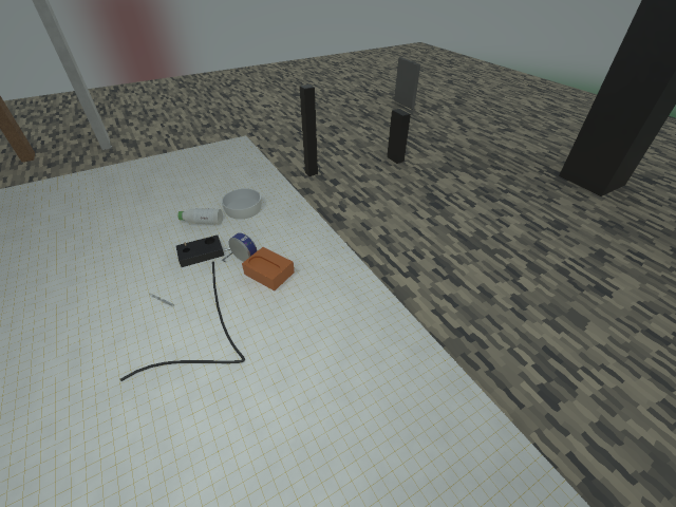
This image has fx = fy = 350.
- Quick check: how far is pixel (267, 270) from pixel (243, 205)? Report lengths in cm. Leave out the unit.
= 39.1
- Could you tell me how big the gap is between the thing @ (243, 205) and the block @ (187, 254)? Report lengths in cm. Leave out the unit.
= 11.6
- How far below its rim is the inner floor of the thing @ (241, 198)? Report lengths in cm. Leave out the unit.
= 3.6
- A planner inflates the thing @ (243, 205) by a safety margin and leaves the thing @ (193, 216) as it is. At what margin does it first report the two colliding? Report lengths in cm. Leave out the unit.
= 1.3
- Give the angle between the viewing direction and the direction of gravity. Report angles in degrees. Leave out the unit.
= 48
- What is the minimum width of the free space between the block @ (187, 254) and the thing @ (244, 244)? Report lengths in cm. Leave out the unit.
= 2.4
